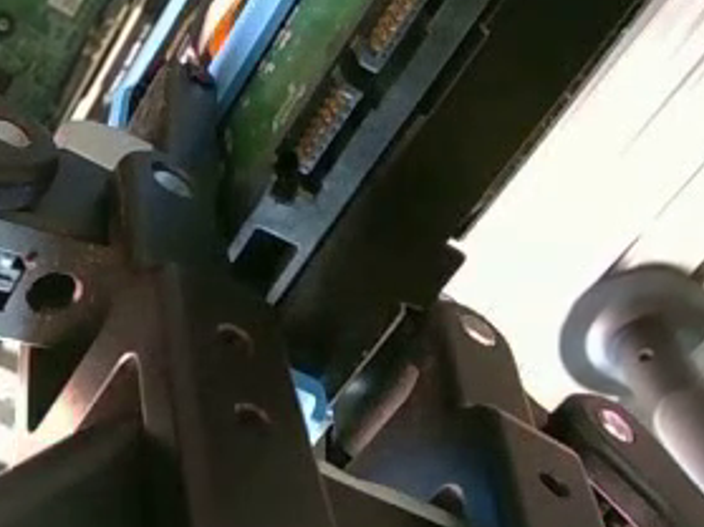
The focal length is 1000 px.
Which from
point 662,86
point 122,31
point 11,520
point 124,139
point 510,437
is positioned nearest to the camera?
point 11,520

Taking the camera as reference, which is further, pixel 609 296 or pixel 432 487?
pixel 609 296

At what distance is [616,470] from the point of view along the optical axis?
0.120 m

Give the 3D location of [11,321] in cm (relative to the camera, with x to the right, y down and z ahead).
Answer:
(-3.8, 0.7, 10.7)

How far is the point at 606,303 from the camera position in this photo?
0.551 metres

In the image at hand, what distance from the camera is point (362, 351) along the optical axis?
13.2 centimetres

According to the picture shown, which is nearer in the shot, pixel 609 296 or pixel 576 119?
pixel 576 119

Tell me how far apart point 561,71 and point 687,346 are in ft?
1.556

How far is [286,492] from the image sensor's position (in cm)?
7.8

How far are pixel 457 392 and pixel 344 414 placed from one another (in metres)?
0.022

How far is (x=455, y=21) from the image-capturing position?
0.113 m

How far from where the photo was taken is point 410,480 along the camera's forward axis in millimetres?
114

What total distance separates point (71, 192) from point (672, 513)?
76 millimetres

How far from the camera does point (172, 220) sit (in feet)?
0.359

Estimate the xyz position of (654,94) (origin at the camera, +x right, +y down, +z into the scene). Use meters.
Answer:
(0.141, -0.081, 0.498)

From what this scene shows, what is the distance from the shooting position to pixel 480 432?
0.347ft

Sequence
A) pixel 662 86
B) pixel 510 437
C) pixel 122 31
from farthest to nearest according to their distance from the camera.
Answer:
1. pixel 662 86
2. pixel 122 31
3. pixel 510 437

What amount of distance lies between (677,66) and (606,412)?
0.397 m

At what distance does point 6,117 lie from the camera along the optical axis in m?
0.108

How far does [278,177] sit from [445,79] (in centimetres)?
2.3

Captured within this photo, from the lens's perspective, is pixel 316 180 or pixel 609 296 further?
pixel 609 296

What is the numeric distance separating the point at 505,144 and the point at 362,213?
0.018m

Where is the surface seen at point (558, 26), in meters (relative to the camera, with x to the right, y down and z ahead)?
(0.022, -0.026, 0.113)
